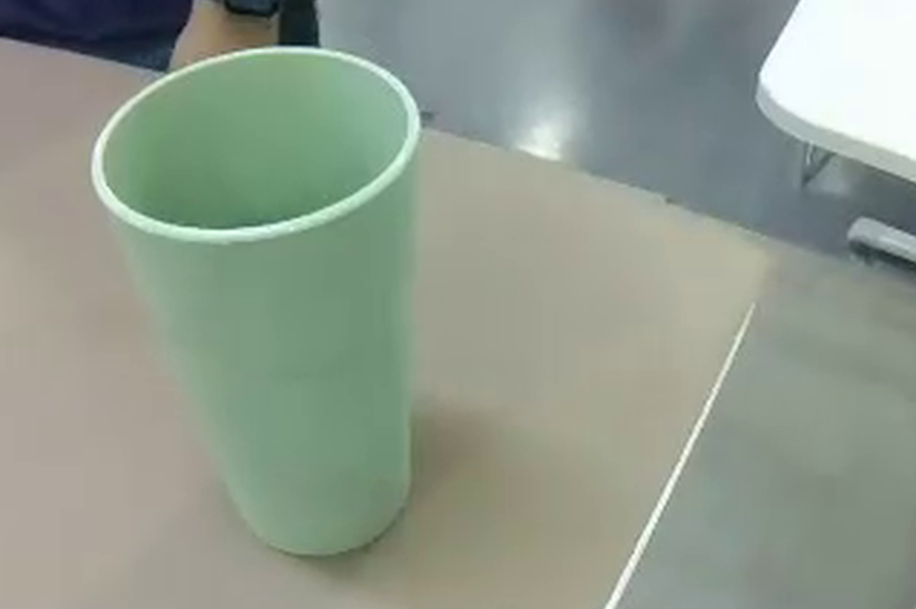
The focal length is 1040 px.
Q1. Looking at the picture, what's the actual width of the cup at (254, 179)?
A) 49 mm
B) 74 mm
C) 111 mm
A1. B)

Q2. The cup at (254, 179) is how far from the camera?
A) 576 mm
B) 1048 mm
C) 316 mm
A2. C)

